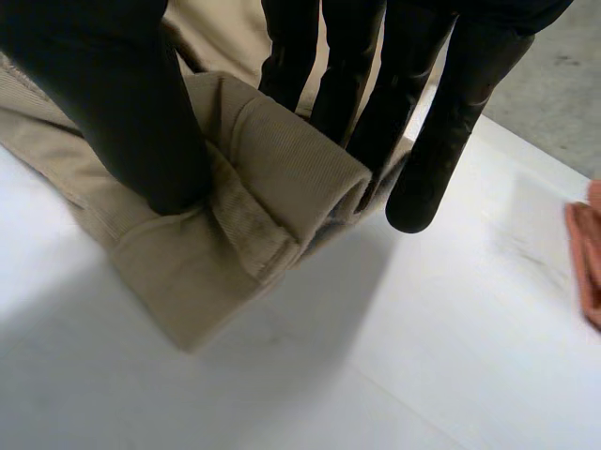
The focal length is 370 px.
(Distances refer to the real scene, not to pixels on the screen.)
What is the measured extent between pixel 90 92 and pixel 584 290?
0.28 m

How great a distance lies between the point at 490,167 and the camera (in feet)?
1.13

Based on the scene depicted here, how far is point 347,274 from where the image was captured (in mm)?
153

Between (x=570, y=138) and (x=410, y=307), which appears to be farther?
(x=570, y=138)

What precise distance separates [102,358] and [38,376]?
0.01 metres

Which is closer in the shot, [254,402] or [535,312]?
[254,402]

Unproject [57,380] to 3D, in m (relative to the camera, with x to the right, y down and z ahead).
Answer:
(-0.058, 0.038, 0.089)

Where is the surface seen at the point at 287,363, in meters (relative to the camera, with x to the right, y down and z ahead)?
(-0.003, 0.044, 0.116)

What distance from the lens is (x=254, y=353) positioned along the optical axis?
0.11 meters

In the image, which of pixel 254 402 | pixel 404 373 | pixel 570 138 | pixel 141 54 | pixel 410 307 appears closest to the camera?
pixel 141 54

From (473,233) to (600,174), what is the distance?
0.45 metres

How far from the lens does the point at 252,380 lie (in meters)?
0.11

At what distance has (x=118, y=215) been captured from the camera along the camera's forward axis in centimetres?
11.7

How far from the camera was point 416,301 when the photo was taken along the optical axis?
0.16m

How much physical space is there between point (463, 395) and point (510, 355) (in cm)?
4.1

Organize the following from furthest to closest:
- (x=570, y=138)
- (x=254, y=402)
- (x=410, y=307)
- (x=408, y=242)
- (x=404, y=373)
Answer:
(x=570, y=138) > (x=408, y=242) > (x=410, y=307) > (x=404, y=373) > (x=254, y=402)

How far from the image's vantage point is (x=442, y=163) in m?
0.11

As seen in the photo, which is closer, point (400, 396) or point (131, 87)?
point (131, 87)

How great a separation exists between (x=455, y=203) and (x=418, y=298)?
0.11 metres

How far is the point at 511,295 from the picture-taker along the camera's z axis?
0.634 ft

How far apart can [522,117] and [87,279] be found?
1.979 ft

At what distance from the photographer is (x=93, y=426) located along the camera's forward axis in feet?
0.28

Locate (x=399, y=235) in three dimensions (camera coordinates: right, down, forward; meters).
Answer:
(0.053, 0.007, 0.191)
